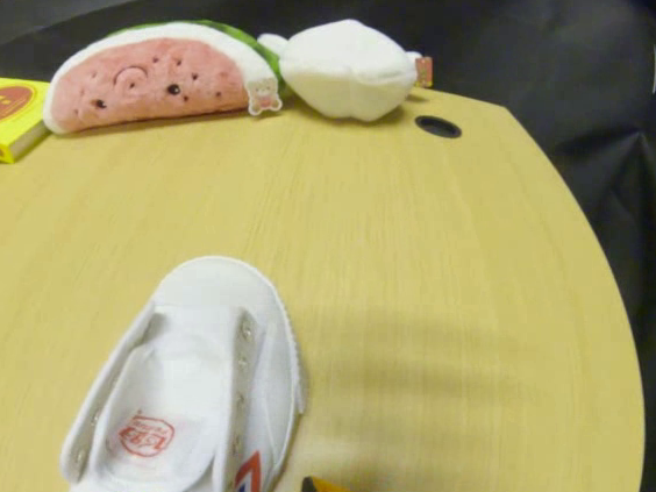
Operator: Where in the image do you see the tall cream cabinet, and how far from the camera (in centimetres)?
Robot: Tall cream cabinet not visible
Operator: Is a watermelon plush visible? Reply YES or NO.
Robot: YES
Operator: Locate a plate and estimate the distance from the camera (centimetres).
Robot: No plate visible
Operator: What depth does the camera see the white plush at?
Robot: 34 centimeters
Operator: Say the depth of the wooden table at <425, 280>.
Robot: 25 centimeters
